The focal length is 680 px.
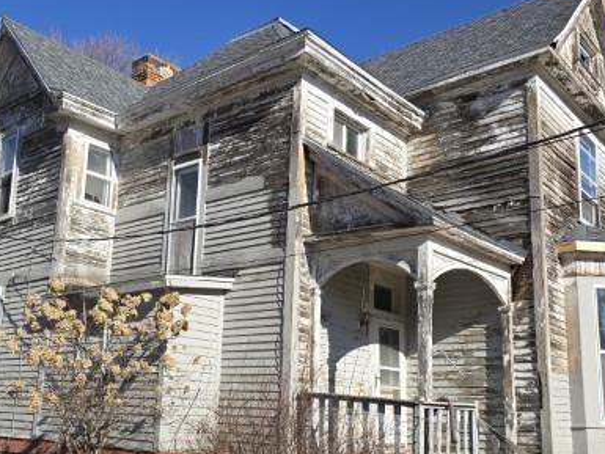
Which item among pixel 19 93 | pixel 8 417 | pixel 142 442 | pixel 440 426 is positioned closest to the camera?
pixel 440 426

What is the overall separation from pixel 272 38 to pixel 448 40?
4154 millimetres

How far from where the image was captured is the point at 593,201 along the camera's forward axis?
536 inches

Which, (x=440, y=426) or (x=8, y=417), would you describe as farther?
(x=8, y=417)

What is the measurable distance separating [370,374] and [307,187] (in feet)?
11.6

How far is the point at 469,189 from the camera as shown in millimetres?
12399

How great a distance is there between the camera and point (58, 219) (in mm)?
13130

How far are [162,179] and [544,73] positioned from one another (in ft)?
23.9

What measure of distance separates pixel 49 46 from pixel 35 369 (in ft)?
26.2

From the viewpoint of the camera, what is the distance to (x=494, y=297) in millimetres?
11570

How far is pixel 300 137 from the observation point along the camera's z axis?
444 inches

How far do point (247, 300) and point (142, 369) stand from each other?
2.03 metres

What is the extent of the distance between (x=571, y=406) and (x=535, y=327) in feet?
4.73

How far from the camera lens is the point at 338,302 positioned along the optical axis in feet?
38.3

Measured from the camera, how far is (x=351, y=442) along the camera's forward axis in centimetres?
780

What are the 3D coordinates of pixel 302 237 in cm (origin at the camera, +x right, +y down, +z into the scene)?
(-1, 18, 1071)

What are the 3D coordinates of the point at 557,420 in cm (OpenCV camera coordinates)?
(398, 303, 1058)

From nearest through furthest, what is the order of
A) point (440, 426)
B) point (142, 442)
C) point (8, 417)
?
point (440, 426) → point (142, 442) → point (8, 417)

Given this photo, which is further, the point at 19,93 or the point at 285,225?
the point at 19,93

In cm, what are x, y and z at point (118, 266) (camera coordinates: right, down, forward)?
(-373, 80, 1355)

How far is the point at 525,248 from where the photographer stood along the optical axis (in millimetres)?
11232

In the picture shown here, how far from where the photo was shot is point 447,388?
11.6 metres

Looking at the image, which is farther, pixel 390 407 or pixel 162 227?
pixel 162 227
